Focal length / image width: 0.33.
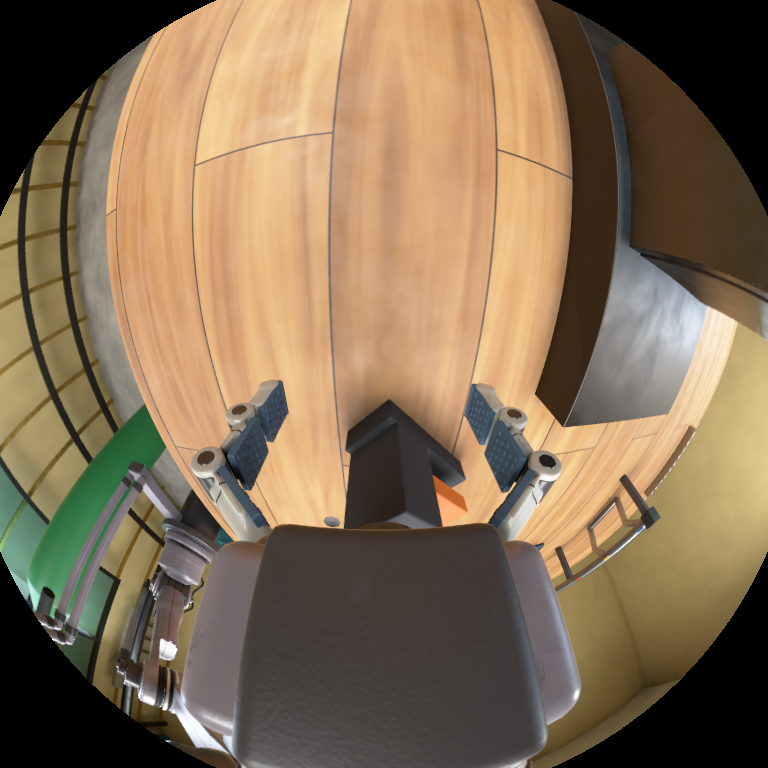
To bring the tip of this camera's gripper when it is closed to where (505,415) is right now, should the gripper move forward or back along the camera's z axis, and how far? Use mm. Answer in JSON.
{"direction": "back", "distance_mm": 32}

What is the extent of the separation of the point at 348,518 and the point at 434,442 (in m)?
0.12

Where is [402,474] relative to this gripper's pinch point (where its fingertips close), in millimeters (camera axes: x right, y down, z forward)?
(17, 54, 26)

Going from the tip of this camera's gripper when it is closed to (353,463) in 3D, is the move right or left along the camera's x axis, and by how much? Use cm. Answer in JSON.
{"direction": "left", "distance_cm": 2.4}

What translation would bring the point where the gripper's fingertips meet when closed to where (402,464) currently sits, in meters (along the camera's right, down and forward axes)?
(0.017, 0.050, 0.035)

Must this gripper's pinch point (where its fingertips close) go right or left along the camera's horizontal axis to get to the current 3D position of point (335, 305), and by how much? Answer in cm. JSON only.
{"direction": "left", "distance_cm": 3.5}

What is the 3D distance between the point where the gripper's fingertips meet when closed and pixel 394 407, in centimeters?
9.6

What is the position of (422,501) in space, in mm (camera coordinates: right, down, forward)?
(27, 82, 161)

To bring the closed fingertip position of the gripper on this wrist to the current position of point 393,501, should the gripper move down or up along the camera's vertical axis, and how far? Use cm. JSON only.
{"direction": "down", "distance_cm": 6.8}

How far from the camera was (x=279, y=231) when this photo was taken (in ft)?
0.53

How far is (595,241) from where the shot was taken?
12.9 centimetres

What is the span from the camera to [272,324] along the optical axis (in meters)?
0.20

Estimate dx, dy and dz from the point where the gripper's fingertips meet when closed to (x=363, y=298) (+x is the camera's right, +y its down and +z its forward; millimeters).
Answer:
(-13, -76, 53)

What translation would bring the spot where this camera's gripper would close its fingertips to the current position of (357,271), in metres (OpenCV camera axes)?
(-0.017, -0.095, 0.042)

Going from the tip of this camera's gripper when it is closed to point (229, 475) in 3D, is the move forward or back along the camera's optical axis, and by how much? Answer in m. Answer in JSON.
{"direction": "back", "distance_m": 0.067}

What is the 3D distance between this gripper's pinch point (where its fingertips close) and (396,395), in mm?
100

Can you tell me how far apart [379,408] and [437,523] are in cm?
11.9

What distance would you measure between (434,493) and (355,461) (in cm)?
7.7

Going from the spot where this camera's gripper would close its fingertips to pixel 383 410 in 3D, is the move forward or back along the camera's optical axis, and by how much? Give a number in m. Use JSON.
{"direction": "forward", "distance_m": 0.091}

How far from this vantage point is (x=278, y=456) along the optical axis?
279 mm
